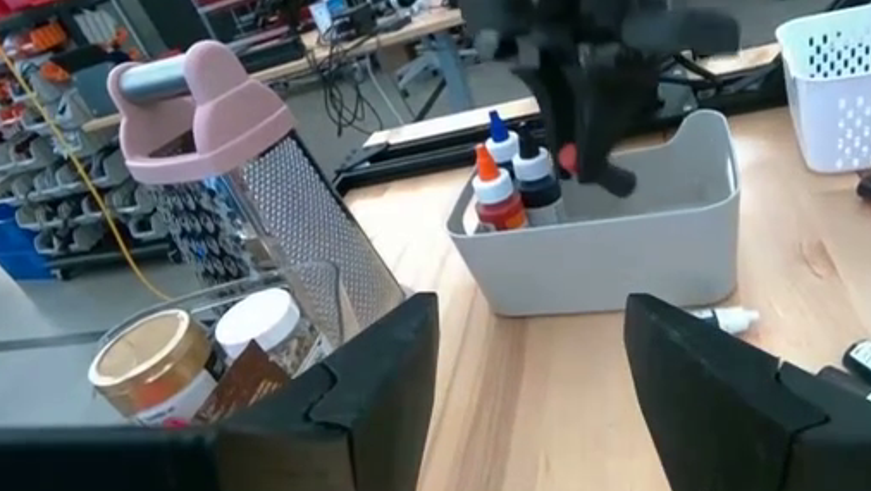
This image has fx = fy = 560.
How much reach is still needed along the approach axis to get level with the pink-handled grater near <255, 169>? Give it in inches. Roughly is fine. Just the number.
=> 10
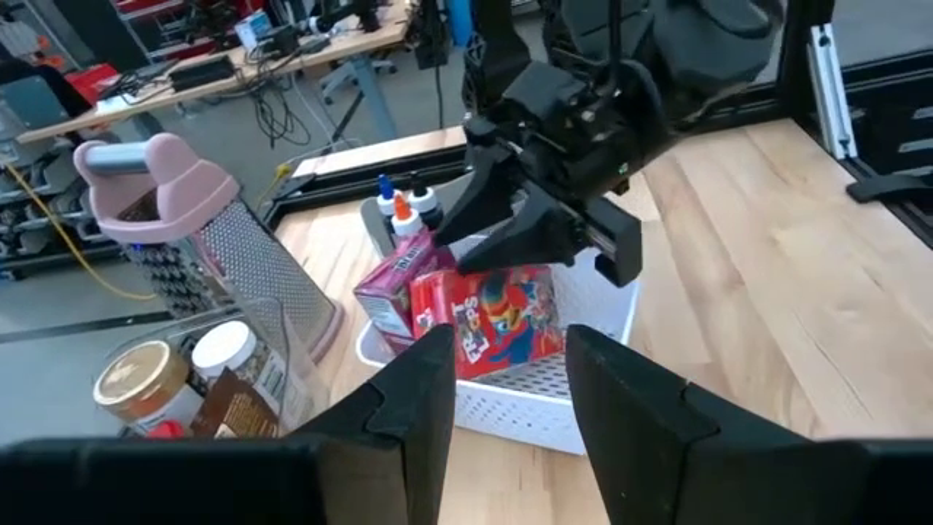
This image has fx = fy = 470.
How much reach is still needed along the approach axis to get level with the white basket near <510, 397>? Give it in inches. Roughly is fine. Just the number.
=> 6
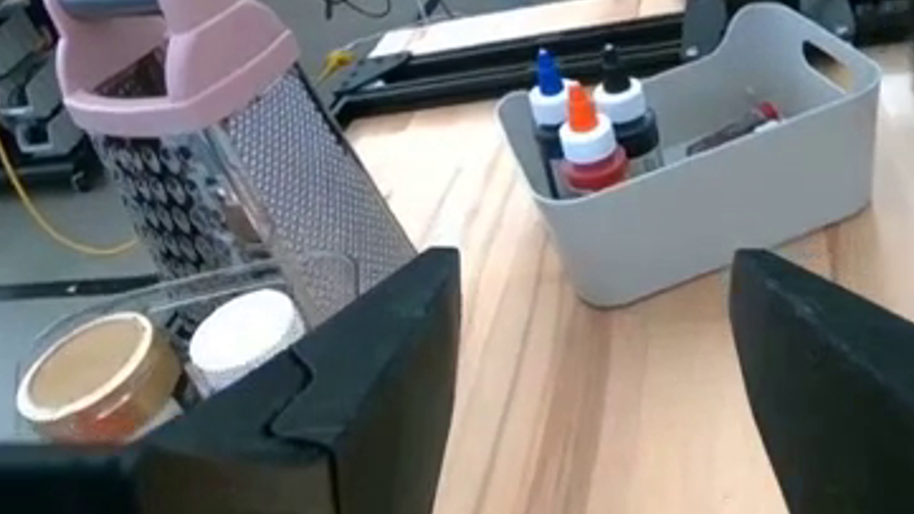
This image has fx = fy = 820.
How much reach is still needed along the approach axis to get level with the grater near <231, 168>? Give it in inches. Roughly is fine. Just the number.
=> 10
